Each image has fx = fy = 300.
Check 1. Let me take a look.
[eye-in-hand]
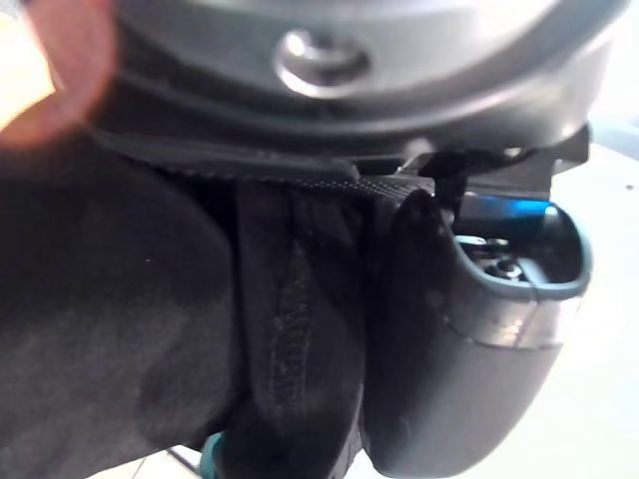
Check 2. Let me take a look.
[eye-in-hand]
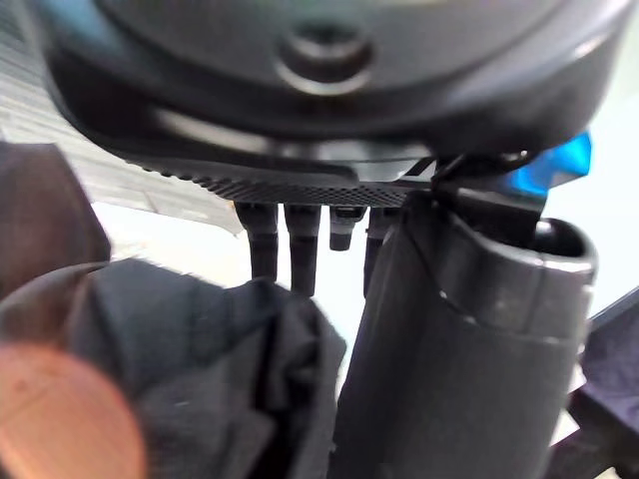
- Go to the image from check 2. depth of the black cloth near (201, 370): 8.2 centimeters
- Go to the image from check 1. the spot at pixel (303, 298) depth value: 6.8 centimeters
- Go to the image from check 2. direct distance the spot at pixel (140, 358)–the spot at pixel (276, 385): 3.8 centimeters
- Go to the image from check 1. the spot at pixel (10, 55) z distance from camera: 10.5 centimeters
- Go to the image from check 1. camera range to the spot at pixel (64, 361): 5.9 centimeters
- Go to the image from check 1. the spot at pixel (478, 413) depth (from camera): 6.5 centimeters
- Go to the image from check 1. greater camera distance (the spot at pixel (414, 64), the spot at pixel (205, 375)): the spot at pixel (205, 375)
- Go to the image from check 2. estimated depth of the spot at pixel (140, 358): 8.2 centimeters
